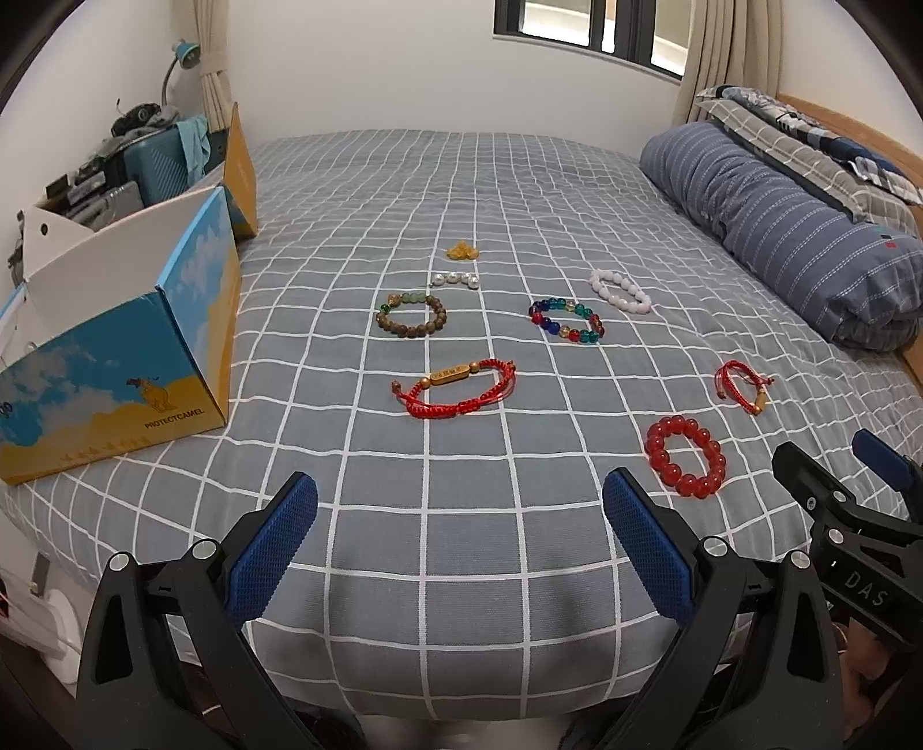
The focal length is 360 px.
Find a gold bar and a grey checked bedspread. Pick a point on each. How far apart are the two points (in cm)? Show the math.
Gold bar: at (456, 373), depth ≈ 25.6 cm
Grey checked bedspread: at (460, 576), depth ≈ 15.6 cm
Gap in the image plane ≈ 10.1 cm
Depth gap = 25.6 - 15.6 = 10.0 cm
Total distance = √(gap in the image plane² + depth gap²) = √(10.1² + 10.0²) = 14.2 cm
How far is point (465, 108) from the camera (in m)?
0.96
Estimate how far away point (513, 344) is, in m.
0.29
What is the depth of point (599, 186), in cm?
81.1
